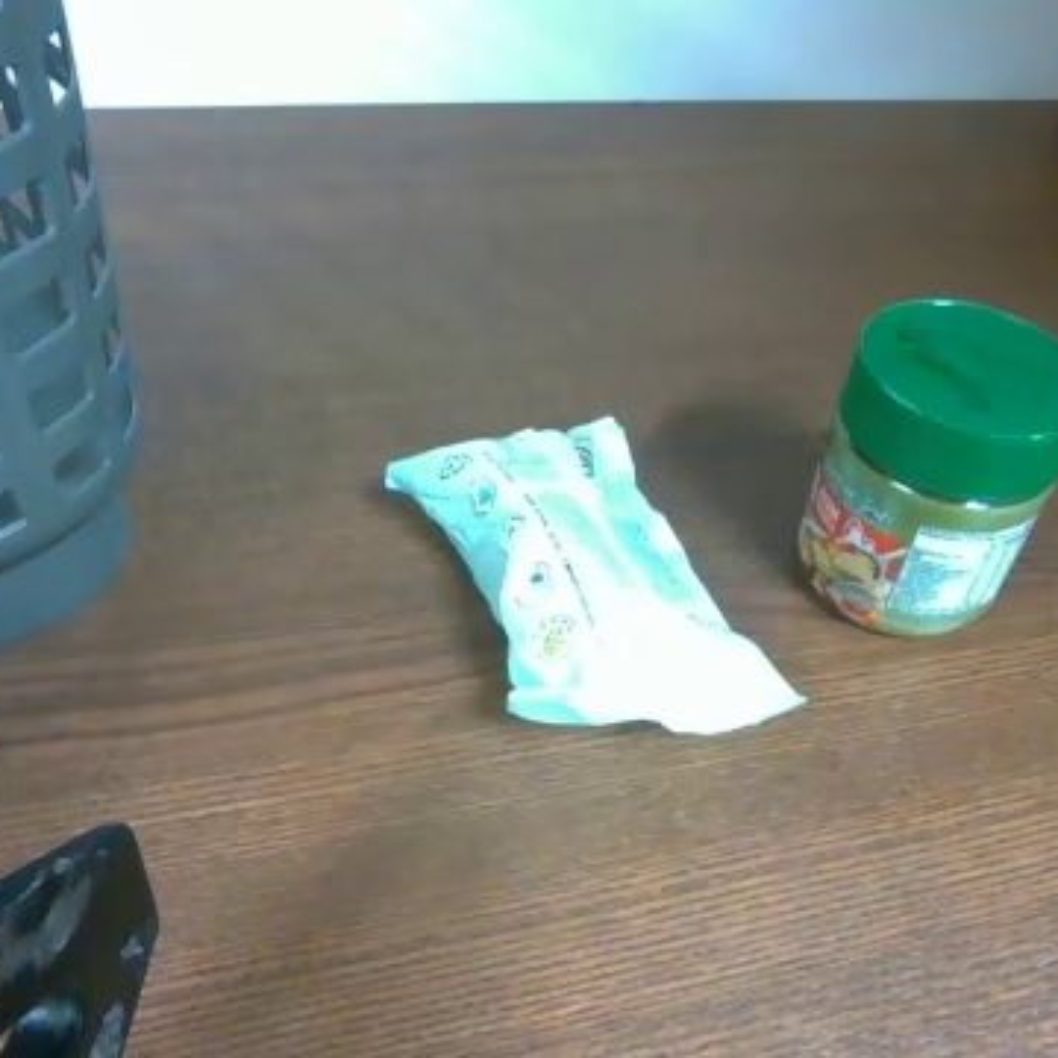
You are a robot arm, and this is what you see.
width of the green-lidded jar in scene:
5.9 cm
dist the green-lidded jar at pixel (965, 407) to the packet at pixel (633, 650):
10.8 cm
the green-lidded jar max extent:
9.9 cm
